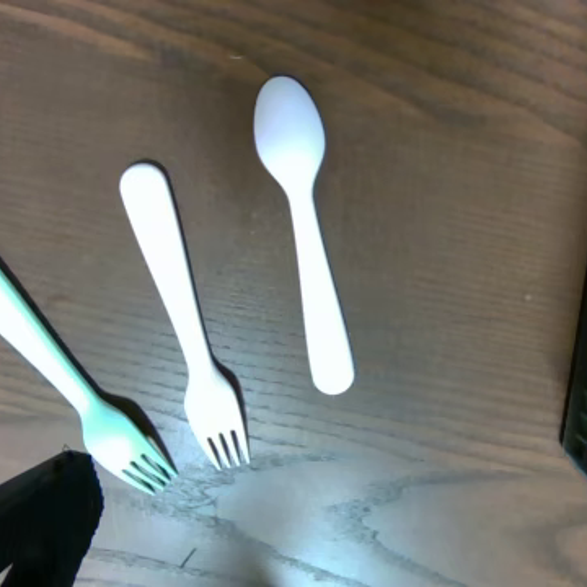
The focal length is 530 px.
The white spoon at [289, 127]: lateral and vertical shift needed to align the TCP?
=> 2.4 cm to the left / 3.2 cm up
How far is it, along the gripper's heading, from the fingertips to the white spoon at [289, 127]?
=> 19.6 cm
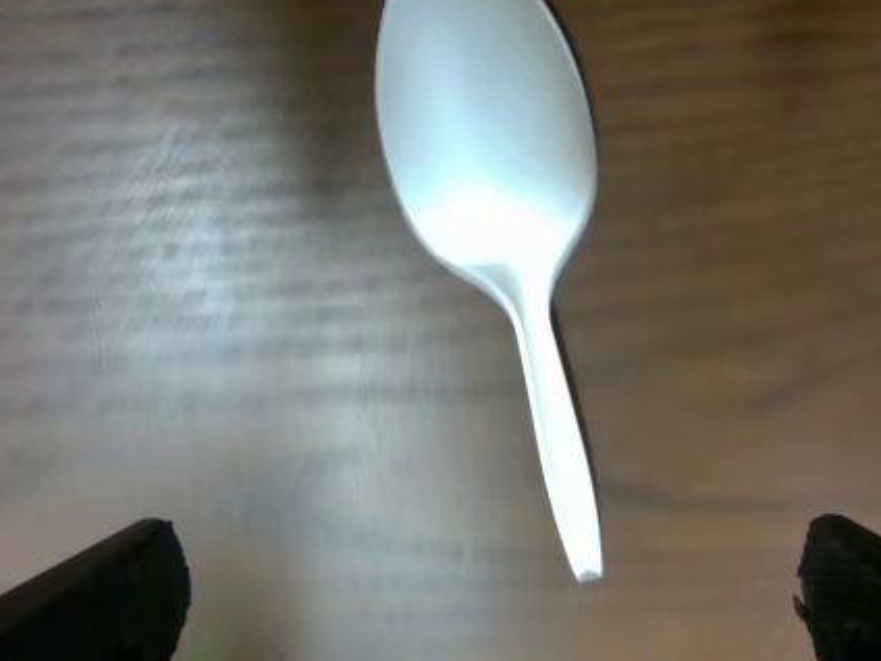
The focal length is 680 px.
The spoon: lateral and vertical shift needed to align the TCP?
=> 0.1 cm to the right / 5.1 cm up
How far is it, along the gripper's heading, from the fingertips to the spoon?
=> 5.2 cm
